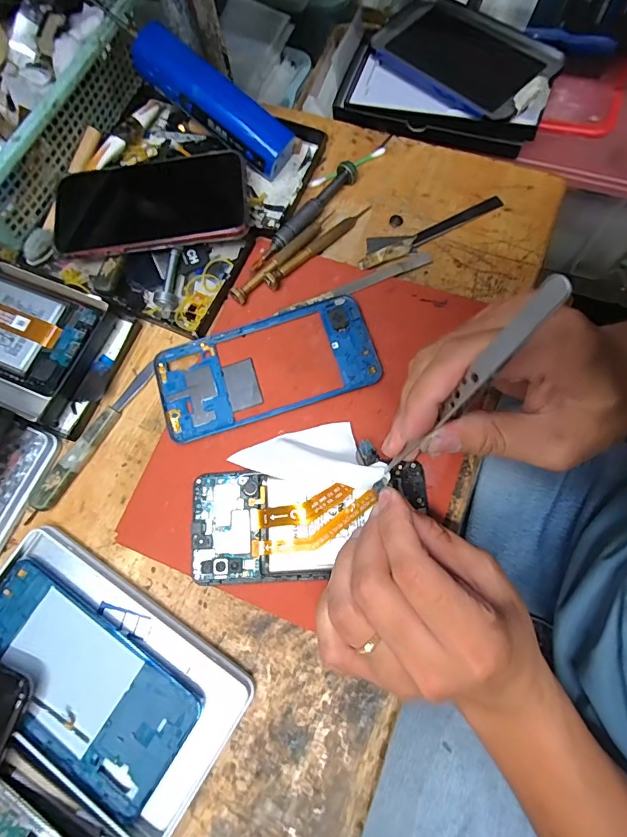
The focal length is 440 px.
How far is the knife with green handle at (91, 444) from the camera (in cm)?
31.5
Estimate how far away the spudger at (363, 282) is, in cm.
33.3
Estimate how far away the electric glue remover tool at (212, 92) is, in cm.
34.6
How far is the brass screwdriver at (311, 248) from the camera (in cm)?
34.2
